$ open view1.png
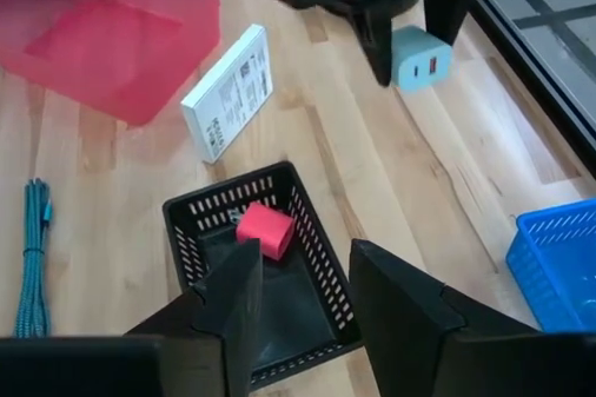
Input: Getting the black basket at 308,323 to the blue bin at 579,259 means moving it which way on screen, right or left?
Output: right
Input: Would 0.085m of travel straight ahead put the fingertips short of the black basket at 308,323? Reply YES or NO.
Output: YES
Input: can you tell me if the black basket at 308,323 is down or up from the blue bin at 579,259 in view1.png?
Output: down
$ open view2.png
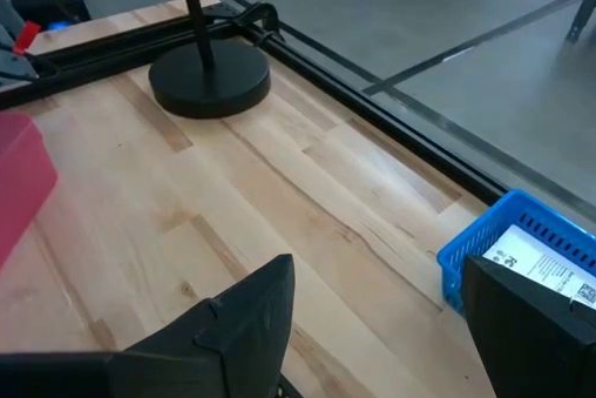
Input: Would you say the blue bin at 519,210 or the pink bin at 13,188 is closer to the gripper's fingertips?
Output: the blue bin
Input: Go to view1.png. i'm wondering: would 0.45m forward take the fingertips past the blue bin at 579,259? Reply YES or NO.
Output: YES
